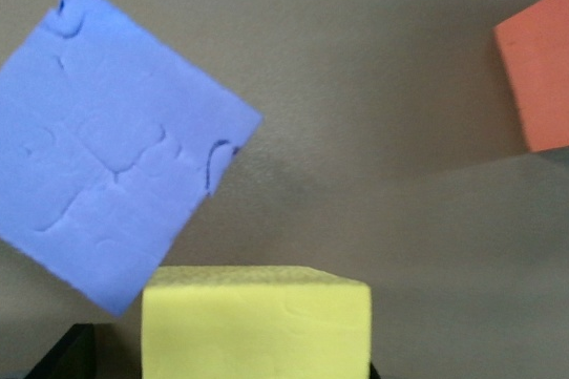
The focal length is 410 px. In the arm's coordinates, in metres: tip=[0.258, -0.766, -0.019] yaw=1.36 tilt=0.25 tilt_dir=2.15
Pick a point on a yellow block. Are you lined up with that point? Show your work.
Yellow block: pixel (255, 352)
Spot straight below the gripper: (213, 348)
Gap right in the picture ≈ 0.003 m
Gap up in the picture ≈ 0.017 m
Picture right, in the arm's axes = (cos(yaw), sin(yaw)) = (cos(1.36), sin(1.36)) = (0.209, 0.978)
Picture up, in the arm's axes = (-sin(yaw), cos(yaw)) = (-0.978, 0.209)
Move = gap right · picture right + gap up · picture up = 0.003 · (0.209, 0.978) + 0.017 · (-0.978, 0.209) = (-0.016, 0.006) m
New position = tip + move = (0.258, -0.766) + (-0.016, 0.006) = (0.242, -0.760) m
Distance to move = √((-0.016)² + 0.006²) = 0.017 m
Lined up (within 0.02 m)? 0.017 < 0.02, so yes
